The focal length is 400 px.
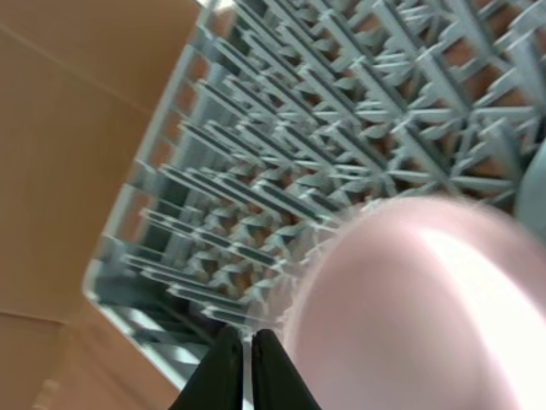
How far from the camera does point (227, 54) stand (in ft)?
1.65

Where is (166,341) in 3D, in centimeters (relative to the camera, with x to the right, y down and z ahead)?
(-9.7, 12.4, 35.5)

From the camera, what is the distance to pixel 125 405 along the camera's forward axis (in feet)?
1.58

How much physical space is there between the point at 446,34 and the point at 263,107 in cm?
19.7

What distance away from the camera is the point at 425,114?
0.33 m

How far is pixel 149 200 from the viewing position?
1.572 feet

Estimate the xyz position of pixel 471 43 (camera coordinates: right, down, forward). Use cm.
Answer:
(15.7, -12.8, 32.6)

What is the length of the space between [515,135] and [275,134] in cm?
23.6

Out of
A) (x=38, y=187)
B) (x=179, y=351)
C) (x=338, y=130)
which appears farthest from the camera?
(x=38, y=187)

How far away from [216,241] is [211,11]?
0.946 ft

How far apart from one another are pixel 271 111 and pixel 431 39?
177 mm

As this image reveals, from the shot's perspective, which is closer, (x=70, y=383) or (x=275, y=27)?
(x=275, y=27)

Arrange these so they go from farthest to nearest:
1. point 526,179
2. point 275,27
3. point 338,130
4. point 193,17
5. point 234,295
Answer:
point 193,17
point 275,27
point 234,295
point 338,130
point 526,179

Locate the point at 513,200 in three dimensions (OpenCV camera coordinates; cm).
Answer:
(15.4, -0.3, 26.6)

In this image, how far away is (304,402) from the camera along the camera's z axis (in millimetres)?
61

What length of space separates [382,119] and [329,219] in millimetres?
100

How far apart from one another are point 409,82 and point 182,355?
0.31 meters

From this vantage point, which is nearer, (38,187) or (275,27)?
(275,27)

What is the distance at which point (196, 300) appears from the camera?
0.42 meters

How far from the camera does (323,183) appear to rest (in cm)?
37.8

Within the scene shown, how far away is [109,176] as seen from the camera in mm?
652

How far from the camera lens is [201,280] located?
441 millimetres

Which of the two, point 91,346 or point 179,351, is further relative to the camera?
point 91,346
